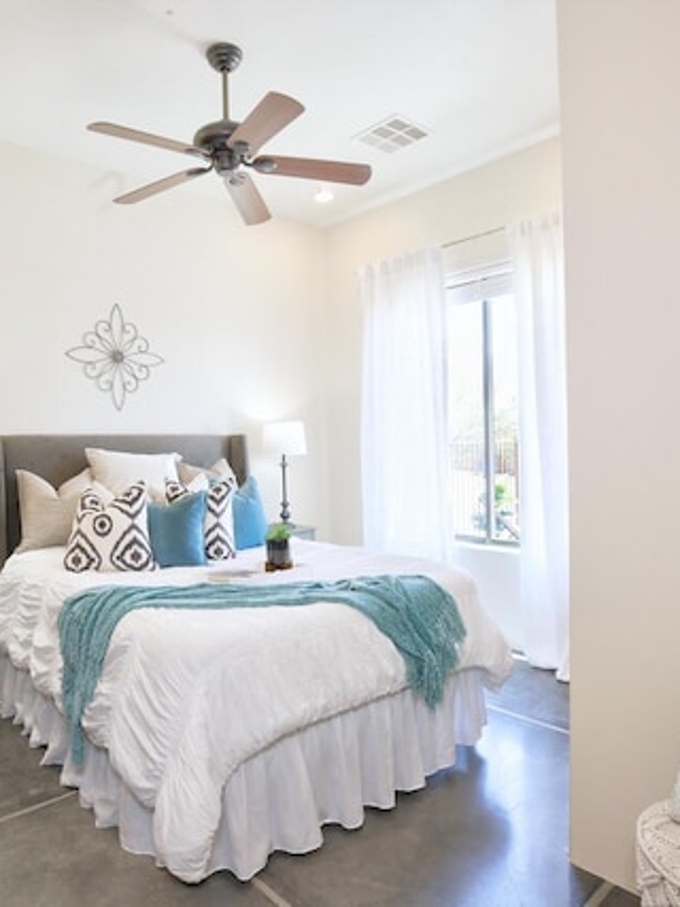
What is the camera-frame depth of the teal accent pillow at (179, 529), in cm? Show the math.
Edges: (184, 494), (184, 567)
True size across the view ≈ 35.3 cm
Apparent size = 567 − 494 = 73 px
Focal length ≈ 680 px
Depth = focal length × true size / apparent size = 680 × 35.3 / 73 = 328.8 cm
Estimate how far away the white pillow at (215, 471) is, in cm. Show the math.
Edges: (178, 476), (234, 473)
True size across the view ≈ 34.5 cm
Apparent size = √((234 − 178)² + (476 − 473)²) = 56 px
Depth = focal length × true size / apparent size = 680 × 34.5 / 56 = 418.9 cm
